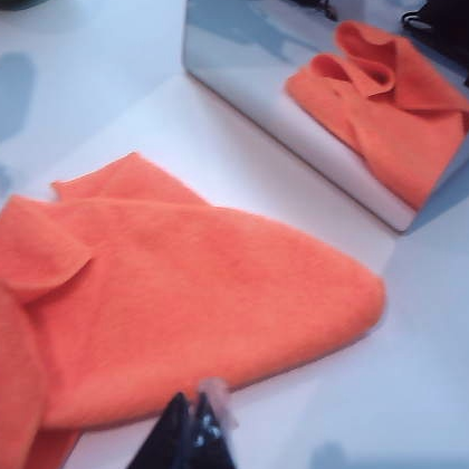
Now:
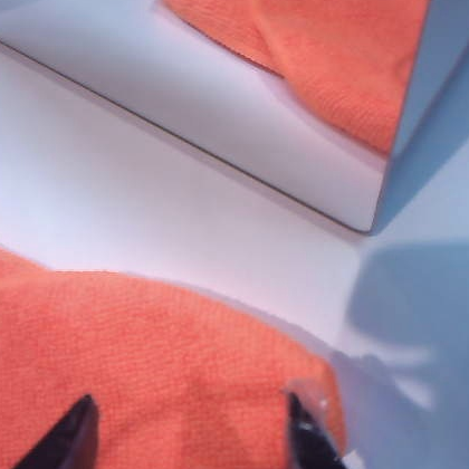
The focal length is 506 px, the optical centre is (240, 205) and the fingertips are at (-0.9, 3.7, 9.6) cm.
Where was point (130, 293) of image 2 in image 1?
[278, 229]
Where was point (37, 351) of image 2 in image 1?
[222, 246]
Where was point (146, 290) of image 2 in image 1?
[287, 230]
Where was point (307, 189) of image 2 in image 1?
[375, 204]
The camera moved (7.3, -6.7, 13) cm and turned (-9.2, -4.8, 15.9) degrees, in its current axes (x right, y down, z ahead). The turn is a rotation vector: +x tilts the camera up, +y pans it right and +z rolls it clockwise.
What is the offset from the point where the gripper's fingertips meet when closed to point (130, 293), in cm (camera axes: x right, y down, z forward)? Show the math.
Same point in image 1: (278, 229)
Lens distortion: small
Corrected for the turn = (278, 229) rotated by (9.2, 4.8, -15.9) degrees = (315, 131)
Shift in x = 315 - 130 = 185 px
Pixels from centre = 315 - 240 = 75 px
Depth = (focal length * move right - pixels from centre * move ahead) / shift = (506 * 7.3 - 75 * 13) / 185 = (3693.8 - 975) / 185 = 2718.8 / 185 = 14.7 cm
Right of the camera = (x - centre x) * depth / focal length = (130 - 240) * 14.7 / 506 = -3.2 cm
Down from the camera = (y - centre y) * depth / focal length = (293 - 205) * 14.7 / 506 = 2.6 cm
From the fingertips = (right, down, depth) - fingertips = (-3.2, 2.6, 14.7) - (-0.9, 3.7, 9.6) = (-2.3, -1.1, 5.1) cm
Between the fingers? no
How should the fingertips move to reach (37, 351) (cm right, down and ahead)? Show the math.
Same point in image 1: (222, 246)
Lens distortion: small
Corrected for the turn = (222, 246) rotated by (9.2, 4.8, -15.9) degrees = (265, 163)
Shift in x = 265 - 37 = 228 px
Pixels from centre = 265 - 240 = 25 px
Depth = (focal length * move right - pixels from centre * move ahead) / shift = (506 * 7.3 - 25 * 13) / 228 = (3693.8 - 325) / 228 = 3368.8 / 228 = 14.8 cm
Right of the camera = (x - centre x) * depth / focal length = (37 - 240) * 14.8 / 506 = -5.9 cm
Down from the camera = (y - centre y) * depth / focal length = (351 - 205) * 14.8 / 506 = 4.3 cm
From the fingertips = (right, down, depth) - fingertips = (-5.9, 4.3, 14.8) - (-0.9, 3.7, 9.6) = (-5.0, 0.6, 5.2) cm
Between the fingers? no
